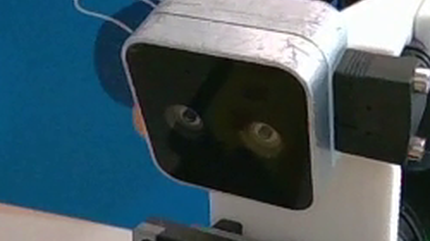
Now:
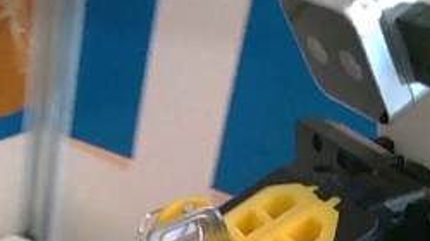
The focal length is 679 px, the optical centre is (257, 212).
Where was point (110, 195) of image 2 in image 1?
out of view
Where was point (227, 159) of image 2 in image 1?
out of view
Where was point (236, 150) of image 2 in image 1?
out of view
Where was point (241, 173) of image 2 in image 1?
out of view
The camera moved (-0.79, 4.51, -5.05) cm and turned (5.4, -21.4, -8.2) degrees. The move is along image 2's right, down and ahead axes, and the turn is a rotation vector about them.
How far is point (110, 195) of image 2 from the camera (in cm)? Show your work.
Same point in image 1: out of view, so can't triangulate
Estimated depth ≈ 88.5 cm
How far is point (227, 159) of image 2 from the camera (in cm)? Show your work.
Same point in image 1: out of view, so can't triangulate
Estimated depth ≈ 80.8 cm
